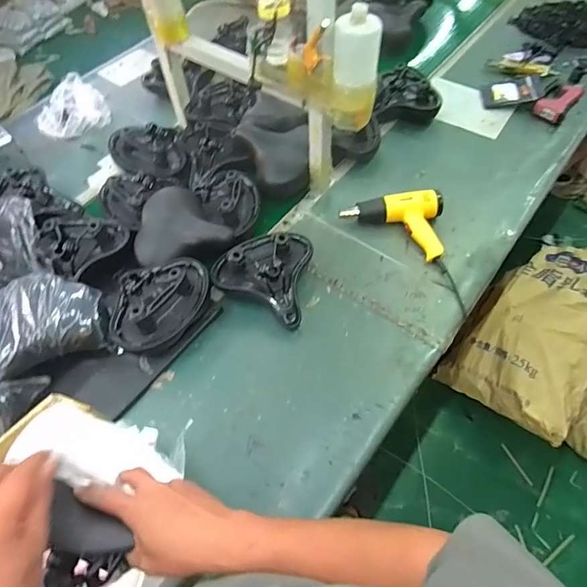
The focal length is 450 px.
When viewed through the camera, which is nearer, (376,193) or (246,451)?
(246,451)

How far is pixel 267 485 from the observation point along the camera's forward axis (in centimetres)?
87.4

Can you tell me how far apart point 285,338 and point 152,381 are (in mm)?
318

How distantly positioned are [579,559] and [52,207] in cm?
196.4

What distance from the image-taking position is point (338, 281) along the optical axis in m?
1.139

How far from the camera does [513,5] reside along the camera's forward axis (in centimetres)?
179.5

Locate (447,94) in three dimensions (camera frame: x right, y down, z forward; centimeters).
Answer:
(50.9, -65.5, 146.7)

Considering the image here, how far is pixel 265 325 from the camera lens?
1.079 metres

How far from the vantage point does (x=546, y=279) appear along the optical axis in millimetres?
1544

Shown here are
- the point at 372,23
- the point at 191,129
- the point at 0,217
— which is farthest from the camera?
the point at 191,129

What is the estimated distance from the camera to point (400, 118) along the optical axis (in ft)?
4.800

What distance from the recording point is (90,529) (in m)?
0.467

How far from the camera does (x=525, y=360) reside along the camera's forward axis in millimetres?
1437

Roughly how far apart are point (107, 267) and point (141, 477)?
2.344ft

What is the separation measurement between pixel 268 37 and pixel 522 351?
1205 millimetres

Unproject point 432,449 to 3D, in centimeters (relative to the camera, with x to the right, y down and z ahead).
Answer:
(52.3, 58.6, 167.4)

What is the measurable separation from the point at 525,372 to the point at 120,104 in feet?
5.587

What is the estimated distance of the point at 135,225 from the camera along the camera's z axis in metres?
1.242

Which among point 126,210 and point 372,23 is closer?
point 372,23

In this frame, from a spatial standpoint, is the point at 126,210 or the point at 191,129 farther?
the point at 191,129

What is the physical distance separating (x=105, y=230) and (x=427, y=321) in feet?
2.734

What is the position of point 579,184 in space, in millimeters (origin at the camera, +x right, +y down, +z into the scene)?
(1427, -542, 2217)

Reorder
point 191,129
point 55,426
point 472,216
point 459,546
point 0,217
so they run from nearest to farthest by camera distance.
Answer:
1. point 459,546
2. point 55,426
3. point 0,217
4. point 472,216
5. point 191,129
